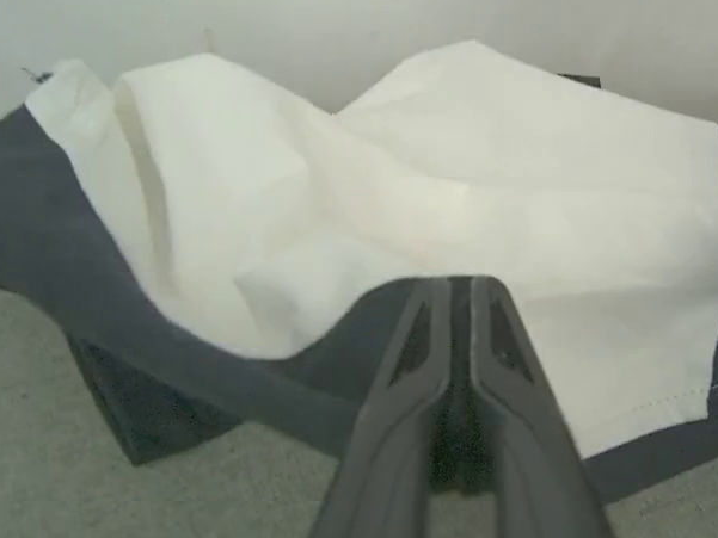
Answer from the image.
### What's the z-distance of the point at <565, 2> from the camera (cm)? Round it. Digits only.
42

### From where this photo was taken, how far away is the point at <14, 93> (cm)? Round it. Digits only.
35

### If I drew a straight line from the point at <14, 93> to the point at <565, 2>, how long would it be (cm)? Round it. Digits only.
36

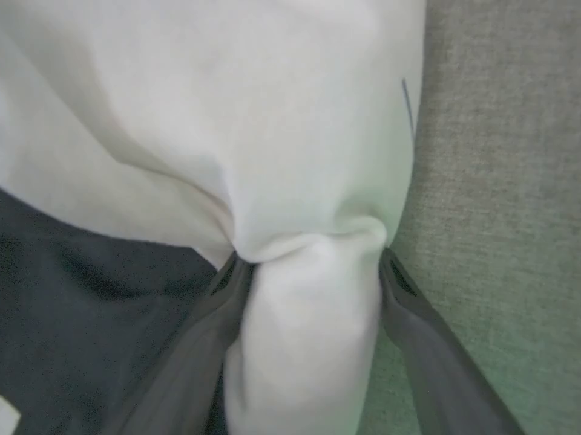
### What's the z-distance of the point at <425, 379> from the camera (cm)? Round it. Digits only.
6

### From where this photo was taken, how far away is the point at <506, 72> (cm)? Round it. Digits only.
8

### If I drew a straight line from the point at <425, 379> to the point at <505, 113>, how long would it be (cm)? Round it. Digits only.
8

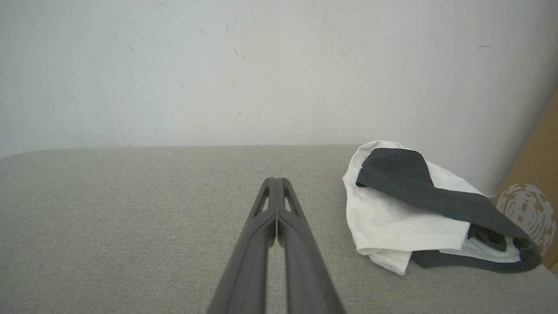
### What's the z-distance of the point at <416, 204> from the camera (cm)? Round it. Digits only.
25

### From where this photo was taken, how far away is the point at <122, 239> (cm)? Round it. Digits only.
26

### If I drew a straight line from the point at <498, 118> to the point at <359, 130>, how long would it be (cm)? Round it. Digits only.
43

